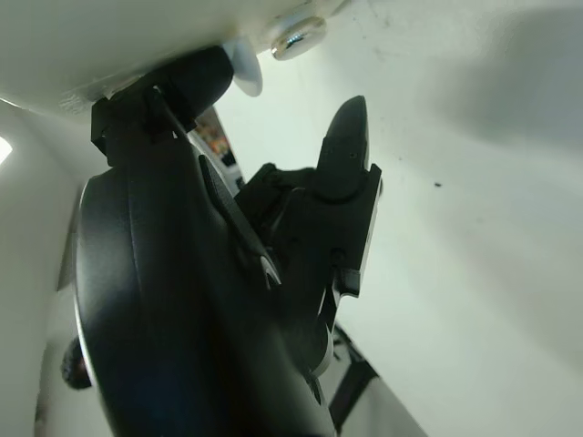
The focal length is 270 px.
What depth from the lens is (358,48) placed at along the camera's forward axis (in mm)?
180

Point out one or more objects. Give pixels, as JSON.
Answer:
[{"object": "small chrome knob", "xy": [298, 35]}]
